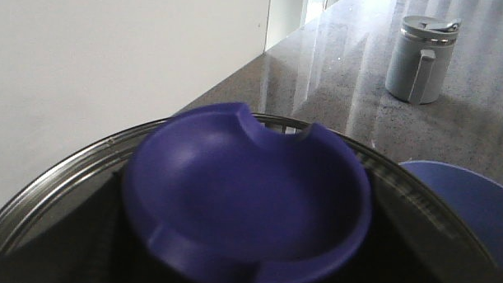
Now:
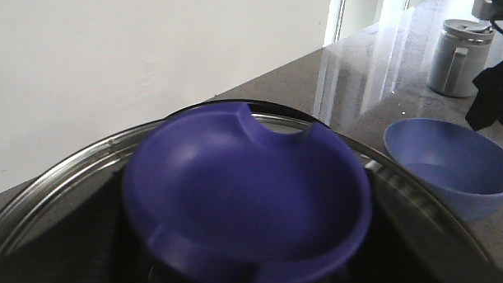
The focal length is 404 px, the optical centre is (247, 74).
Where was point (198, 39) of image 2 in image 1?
[109, 71]
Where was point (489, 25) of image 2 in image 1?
[454, 22]
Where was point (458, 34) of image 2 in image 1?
[419, 33]
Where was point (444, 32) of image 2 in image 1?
[403, 32]
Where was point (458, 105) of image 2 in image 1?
[426, 113]
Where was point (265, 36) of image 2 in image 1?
[199, 52]
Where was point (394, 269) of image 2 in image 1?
on the gripper
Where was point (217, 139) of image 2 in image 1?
moved
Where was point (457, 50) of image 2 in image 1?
[423, 54]
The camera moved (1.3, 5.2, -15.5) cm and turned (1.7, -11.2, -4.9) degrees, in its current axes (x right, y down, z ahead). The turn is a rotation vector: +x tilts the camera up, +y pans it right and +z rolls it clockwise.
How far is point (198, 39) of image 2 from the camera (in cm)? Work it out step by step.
Same point in image 1: (109, 71)
Lens distortion: small
With the camera's turn undone = (109, 71) rotated by (-1.7, 11.2, 4.9) degrees = (193, 75)
Shift in y = 75 − 39 = 36 px
Pixels from centre = 75 − 74 = 1 px
Depth = (focal length × move down − pixels from centre × move ahead) / shift = (404 × 5.2 − 1 × (-15.5)) / 36 = (2100.8 − (-15.5)) / 36 = 2116.3 / 36 = 58.8 cm
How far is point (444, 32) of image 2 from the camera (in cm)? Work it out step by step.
Same point in image 1: (403, 32)
Lens distortion: small
With the camera's turn undone = (403, 32) rotated by (-1.7, 11.2, 4.9) degrees = (505, 59)
Shift in x = 505 − 444 = 61 px
Pixels from centre = 505 − 247 = 258 px
Depth = (focal length × move right − pixels from centre × move ahead) / shift = (404 × 1.3 − 258 × (-15.5)) / 61 = (525.2 − (-3999)) / 61 = 4524.2 / 61 = 74.2 cm
